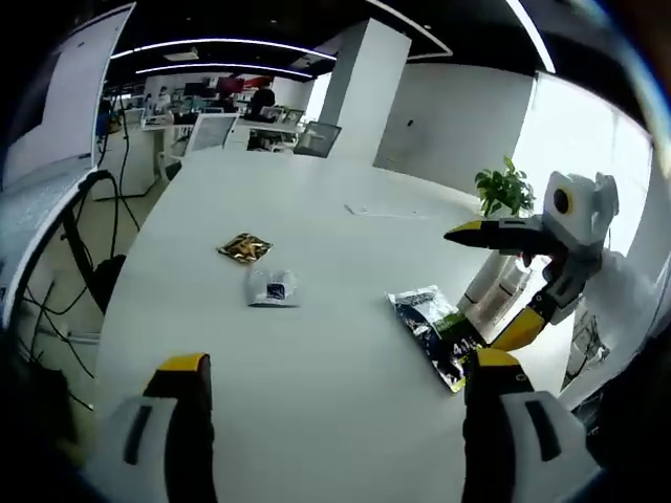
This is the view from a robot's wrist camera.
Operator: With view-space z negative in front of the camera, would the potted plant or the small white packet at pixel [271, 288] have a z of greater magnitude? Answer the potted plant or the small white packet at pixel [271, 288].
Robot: The potted plant.
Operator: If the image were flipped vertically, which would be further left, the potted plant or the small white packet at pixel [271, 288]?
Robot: The small white packet.
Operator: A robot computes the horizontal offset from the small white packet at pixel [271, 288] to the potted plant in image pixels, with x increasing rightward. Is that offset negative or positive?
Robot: Positive.
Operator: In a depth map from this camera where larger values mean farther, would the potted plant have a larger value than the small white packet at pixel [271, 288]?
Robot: Yes.
